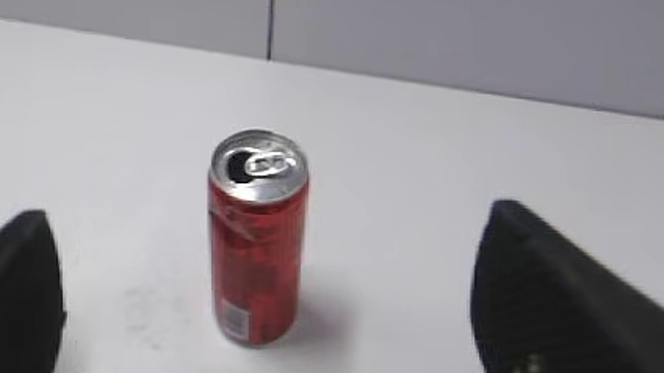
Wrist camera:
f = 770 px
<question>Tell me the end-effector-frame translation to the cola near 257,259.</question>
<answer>0.4 centimetres to the left / 17.2 centimetres down / 24.6 centimetres forward</answer>
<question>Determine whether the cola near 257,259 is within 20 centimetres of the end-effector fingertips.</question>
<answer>no</answer>
